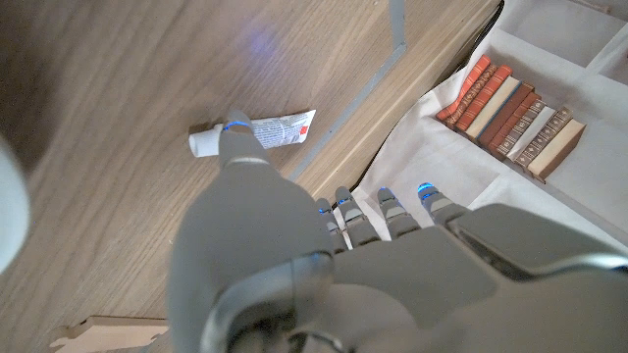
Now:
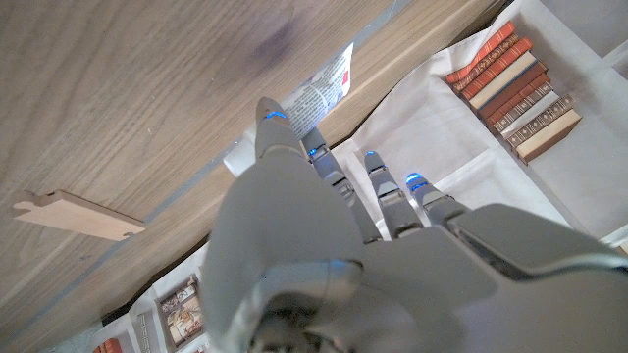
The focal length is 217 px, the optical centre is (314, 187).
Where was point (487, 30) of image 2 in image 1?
[465, 68]
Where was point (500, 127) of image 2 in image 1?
[505, 150]
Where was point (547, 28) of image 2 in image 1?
[521, 53]
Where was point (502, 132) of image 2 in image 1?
[508, 155]
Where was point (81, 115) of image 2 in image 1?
[110, 248]
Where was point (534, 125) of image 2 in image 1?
[538, 141]
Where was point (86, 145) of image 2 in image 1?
[115, 271]
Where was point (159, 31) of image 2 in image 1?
[174, 165]
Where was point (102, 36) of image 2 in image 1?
[127, 185]
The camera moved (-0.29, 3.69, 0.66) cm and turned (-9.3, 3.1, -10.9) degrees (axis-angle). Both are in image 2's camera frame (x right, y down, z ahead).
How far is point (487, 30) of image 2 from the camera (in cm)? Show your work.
Match in image 1: (465, 68)
Lens distortion: small, but non-square pixels can throw off triangulation
Depth: about 36.0 cm
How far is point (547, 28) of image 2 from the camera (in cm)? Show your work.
Match in image 1: (521, 53)
Lens distortion: small, but non-square pixels can throw off triangulation
Depth: about 37.0 cm
